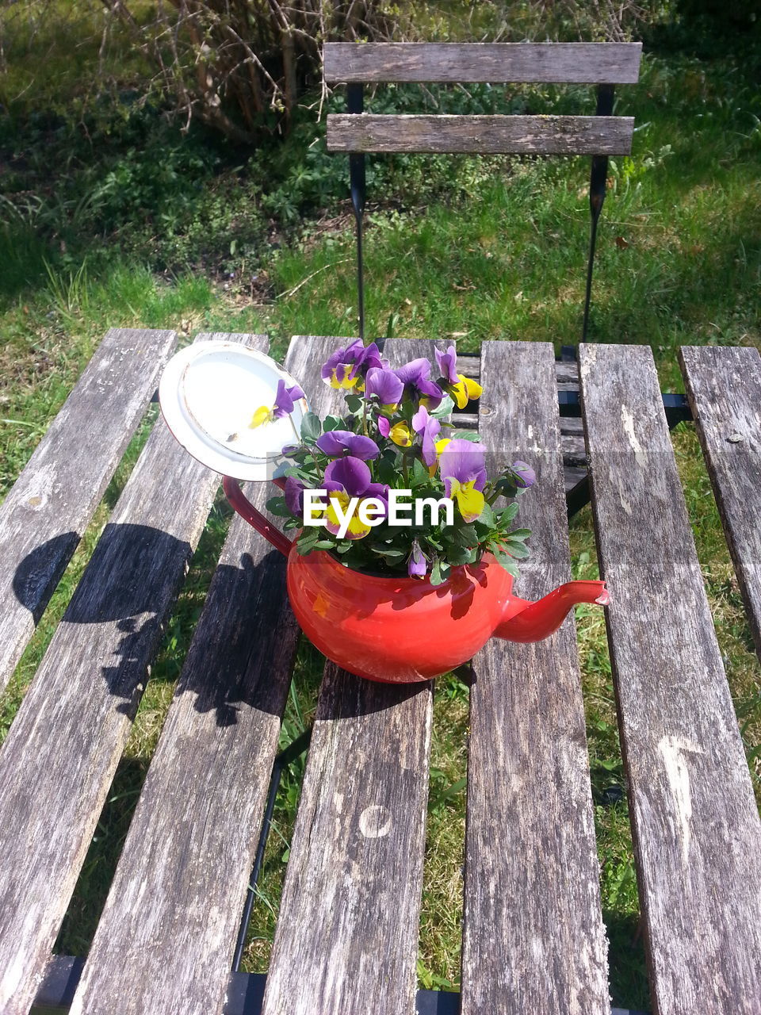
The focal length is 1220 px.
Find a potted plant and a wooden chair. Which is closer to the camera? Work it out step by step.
Potted plant: at (404, 526), depth: about 81.1 cm
Wooden chair: at (482, 128), depth: about 148.2 cm
Depths: 81.1 < 148.2
Closer: potted plant
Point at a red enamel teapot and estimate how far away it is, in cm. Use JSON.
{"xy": [321, 579], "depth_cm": 85.6}
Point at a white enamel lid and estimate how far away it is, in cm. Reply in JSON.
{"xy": [227, 408], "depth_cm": 87.0}
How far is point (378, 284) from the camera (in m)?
2.044
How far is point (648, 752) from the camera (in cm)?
87.7
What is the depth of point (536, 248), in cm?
206.4
